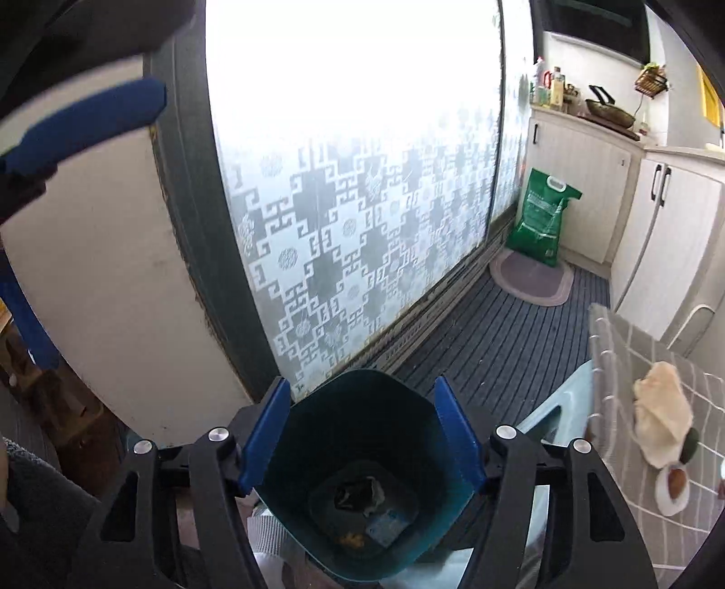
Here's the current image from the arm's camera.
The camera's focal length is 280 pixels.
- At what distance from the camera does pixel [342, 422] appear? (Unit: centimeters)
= 40.5
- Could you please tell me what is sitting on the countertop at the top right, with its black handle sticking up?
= A frying pan
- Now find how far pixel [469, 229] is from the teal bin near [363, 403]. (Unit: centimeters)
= 64.7
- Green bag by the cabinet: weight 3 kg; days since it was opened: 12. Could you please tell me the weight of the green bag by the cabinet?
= 3 kg
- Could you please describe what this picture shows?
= A two-fingered gripper with blue pads is held over an open dark teal bin with some rubbish in it, beside a patterned frosted glass panel, with a checked cloth-covered table on the right and white kitchen cabinets in the background.
